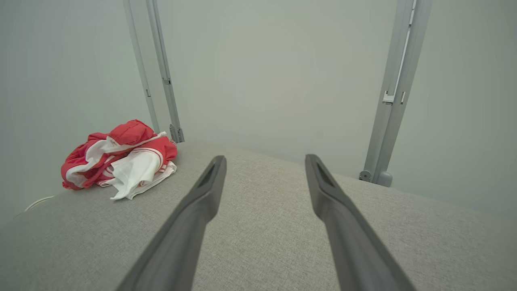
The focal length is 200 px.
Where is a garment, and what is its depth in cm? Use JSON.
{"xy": [120, 158], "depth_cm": 44.2}
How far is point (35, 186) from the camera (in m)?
0.679
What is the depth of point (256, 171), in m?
0.435
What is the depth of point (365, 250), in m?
0.060
